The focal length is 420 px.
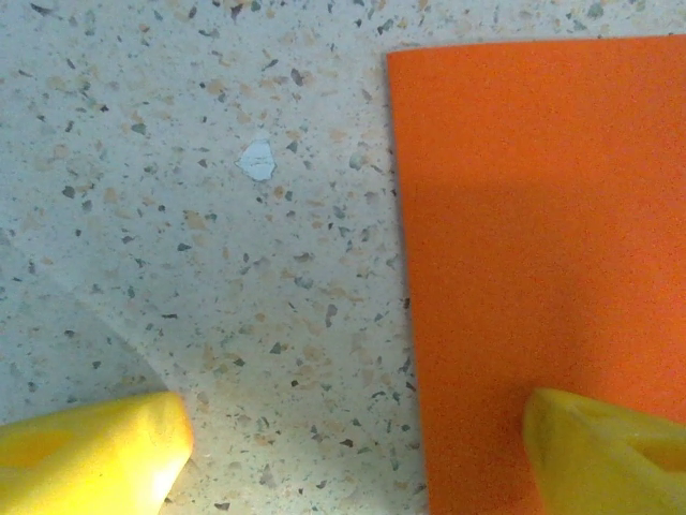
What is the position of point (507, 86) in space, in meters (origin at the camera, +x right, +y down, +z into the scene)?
(0.037, -0.038, 0.092)

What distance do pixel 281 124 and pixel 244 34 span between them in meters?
0.020

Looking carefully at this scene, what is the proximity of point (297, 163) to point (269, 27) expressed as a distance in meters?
0.030

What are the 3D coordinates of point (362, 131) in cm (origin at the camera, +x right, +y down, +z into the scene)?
(0.4, -2.7, 9.1)

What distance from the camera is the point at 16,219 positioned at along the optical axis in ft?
0.284

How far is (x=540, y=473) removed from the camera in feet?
0.281

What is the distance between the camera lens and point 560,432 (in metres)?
0.078

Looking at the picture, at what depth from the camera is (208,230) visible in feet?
0.294

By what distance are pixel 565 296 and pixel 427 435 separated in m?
0.044

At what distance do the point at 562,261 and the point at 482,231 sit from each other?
20 mm

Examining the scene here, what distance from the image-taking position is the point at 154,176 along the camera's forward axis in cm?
8.8

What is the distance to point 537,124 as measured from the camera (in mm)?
93

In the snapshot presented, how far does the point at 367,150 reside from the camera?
9.1cm

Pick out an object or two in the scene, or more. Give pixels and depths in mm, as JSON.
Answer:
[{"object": "paper", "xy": [536, 237], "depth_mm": 93}, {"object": "white chip", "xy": [258, 161], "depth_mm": 90}]

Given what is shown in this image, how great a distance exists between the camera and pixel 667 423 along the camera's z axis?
0.073m
